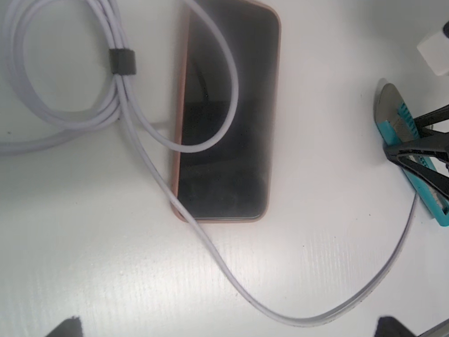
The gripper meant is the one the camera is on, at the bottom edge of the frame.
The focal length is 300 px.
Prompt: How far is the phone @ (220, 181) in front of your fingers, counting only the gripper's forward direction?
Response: 0.119 m

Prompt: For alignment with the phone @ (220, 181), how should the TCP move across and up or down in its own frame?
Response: left 0.005 m / down 0.021 m

